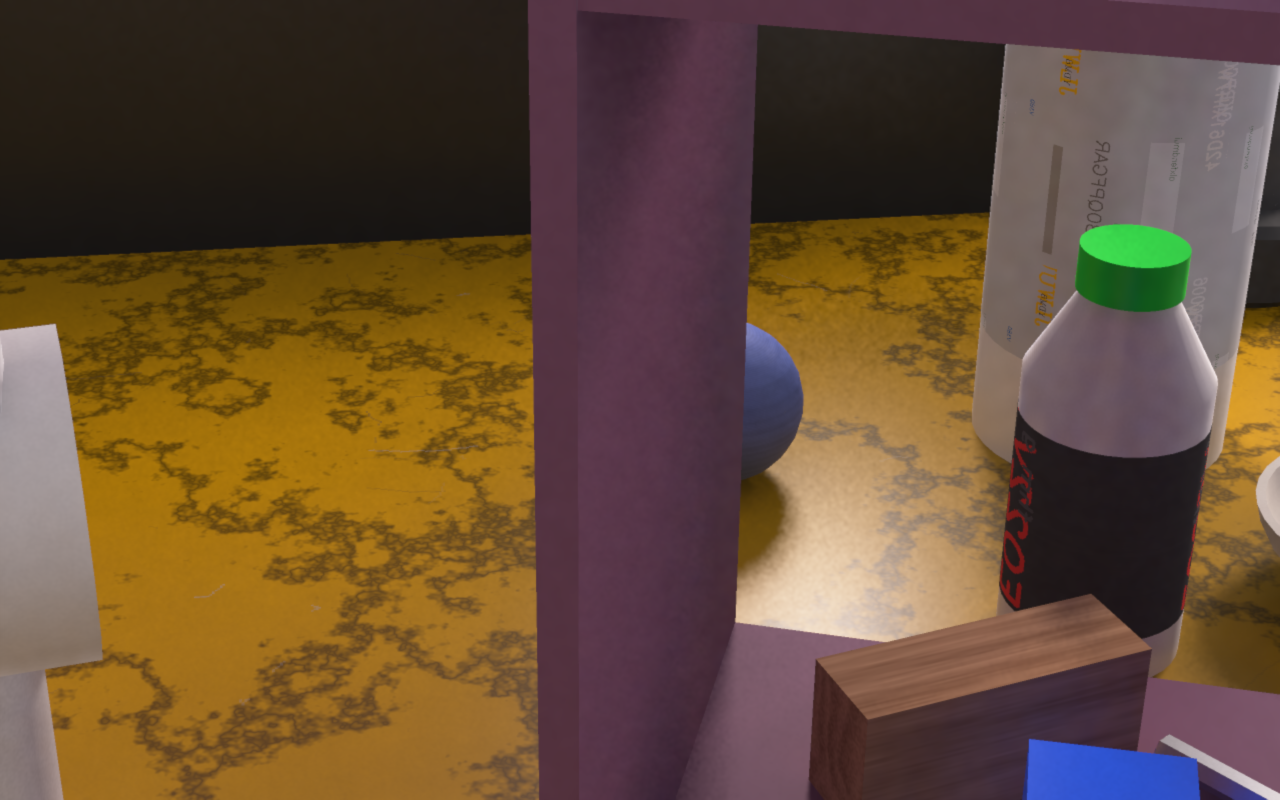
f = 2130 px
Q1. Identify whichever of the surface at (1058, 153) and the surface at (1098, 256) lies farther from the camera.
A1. the surface at (1058, 153)

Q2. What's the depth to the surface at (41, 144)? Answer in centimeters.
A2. about 90.5 cm

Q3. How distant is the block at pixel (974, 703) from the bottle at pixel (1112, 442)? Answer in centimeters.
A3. about 9.1 cm

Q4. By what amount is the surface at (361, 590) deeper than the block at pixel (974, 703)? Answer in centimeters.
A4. about 12.4 cm

